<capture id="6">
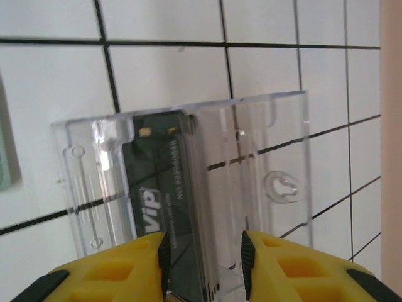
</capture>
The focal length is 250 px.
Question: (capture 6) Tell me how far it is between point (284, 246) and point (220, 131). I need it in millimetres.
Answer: I get 145 mm.

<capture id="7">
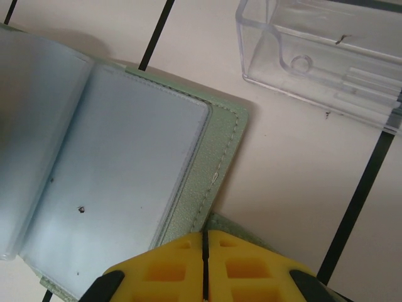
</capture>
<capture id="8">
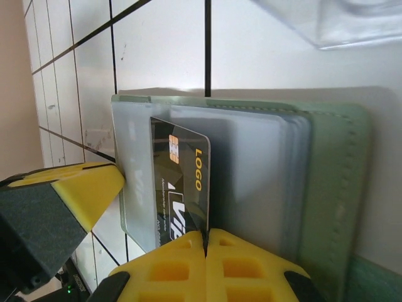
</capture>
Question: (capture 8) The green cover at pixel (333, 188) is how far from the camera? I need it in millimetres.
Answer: 68 mm or so.

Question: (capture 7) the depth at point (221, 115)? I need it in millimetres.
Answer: Depth: 95 mm.

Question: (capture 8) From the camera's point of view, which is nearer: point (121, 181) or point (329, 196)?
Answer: Point (329, 196) is closer to the camera.

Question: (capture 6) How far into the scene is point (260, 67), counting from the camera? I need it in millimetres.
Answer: Around 233 mm.

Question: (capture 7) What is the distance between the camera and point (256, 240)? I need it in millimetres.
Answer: About 90 mm from the camera.

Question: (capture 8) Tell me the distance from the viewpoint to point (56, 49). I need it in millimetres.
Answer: I'd say 299 mm.

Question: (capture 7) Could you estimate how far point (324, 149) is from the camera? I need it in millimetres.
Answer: I'd estimate 87 mm.

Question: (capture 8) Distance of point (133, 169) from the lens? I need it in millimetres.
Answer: It's about 153 mm away.

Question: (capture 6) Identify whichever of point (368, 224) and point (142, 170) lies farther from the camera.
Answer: I'd go with point (368, 224).

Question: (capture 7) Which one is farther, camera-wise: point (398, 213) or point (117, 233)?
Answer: Point (117, 233) is farther.

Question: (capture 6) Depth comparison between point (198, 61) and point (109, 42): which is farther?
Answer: Point (198, 61) is deeper.

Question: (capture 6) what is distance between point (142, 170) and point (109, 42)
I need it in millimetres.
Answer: Approximately 91 mm.

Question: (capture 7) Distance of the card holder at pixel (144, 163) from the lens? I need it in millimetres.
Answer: I'd estimate 100 mm.

